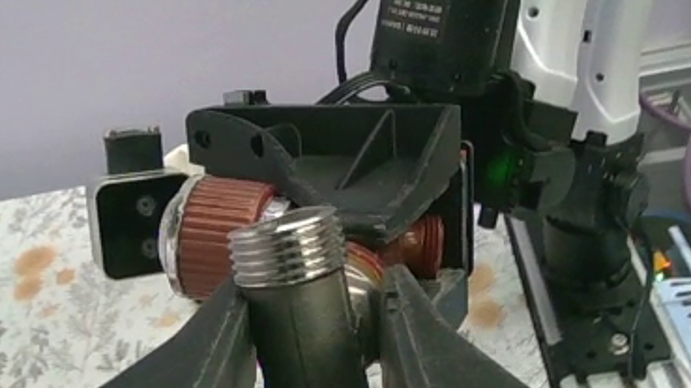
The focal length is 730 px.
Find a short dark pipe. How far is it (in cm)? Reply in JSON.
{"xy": [313, 377], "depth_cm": 11.8}
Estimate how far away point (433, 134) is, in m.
0.216
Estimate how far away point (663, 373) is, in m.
0.502
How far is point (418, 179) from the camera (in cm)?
19.5
